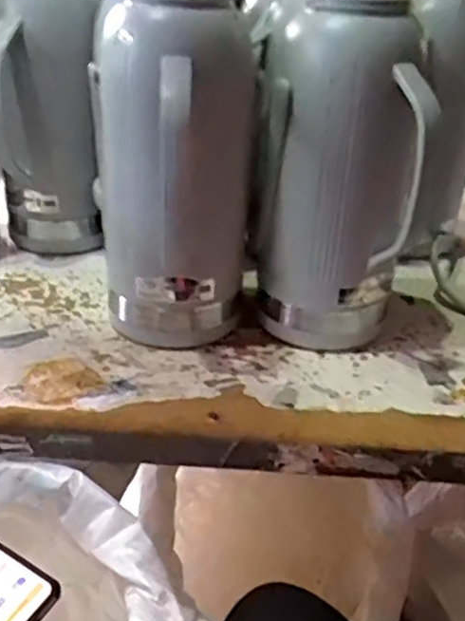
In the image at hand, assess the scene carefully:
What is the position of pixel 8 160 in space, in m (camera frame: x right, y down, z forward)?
(-0.287, -0.190, 0.859)

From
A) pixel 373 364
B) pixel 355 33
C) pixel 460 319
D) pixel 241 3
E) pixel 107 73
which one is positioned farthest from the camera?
pixel 241 3

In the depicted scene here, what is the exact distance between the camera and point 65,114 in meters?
0.837

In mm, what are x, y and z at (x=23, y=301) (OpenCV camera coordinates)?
(-258, -11, 822)

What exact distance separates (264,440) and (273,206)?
254mm

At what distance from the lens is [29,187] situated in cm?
89.3

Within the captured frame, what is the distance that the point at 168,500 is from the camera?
2.594 ft

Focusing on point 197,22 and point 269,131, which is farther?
point 269,131

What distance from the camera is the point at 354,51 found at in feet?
1.939

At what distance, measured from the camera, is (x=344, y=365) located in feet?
2.420

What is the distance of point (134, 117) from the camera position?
24.32 inches

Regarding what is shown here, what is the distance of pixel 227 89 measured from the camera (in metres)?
0.674

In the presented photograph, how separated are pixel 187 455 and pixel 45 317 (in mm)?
266

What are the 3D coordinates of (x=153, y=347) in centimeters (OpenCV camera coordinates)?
(-8.9, 4.1, 74.8)

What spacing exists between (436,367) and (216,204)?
303 mm

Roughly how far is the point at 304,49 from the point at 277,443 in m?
0.370

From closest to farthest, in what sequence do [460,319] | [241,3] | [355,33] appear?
1. [355,33]
2. [460,319]
3. [241,3]

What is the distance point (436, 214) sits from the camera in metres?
0.945

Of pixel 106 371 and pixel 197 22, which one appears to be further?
pixel 106 371

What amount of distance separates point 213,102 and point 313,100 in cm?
11.2

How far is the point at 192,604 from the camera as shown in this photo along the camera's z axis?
2.479 ft

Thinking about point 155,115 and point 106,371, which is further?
point 106,371

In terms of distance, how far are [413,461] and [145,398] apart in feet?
0.874
